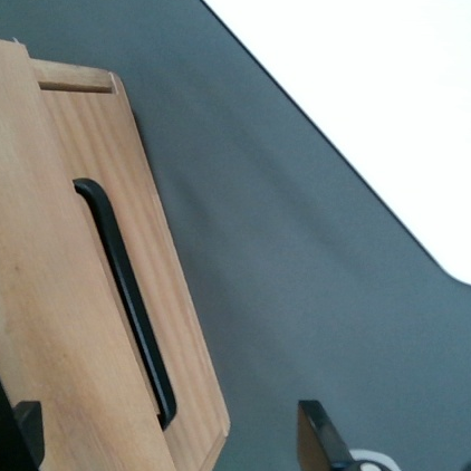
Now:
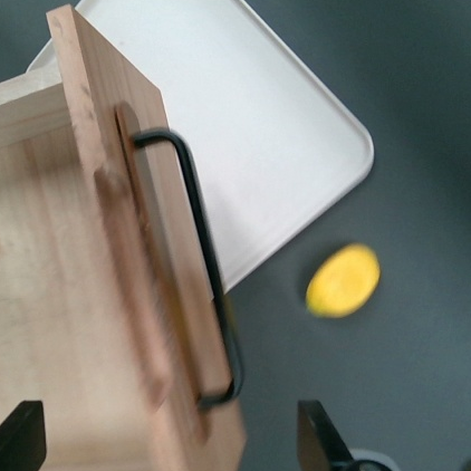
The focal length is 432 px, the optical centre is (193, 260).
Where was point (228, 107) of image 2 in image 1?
out of view
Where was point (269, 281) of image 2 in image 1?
out of view
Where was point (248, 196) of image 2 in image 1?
out of view
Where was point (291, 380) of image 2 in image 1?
out of view
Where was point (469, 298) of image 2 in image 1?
out of view
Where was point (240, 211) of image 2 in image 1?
out of view
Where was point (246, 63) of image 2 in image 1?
out of view
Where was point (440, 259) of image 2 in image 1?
out of view
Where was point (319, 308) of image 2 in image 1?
out of view
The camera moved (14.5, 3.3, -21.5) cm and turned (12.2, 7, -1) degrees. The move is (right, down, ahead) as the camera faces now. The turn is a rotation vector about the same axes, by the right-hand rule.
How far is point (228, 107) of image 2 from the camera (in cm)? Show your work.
Match in image 1: out of view, so can't triangulate
Estimated depth: about 48.8 cm
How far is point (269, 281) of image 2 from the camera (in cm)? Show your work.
Match in image 1: out of view, so can't triangulate
Estimated depth: about 49.8 cm
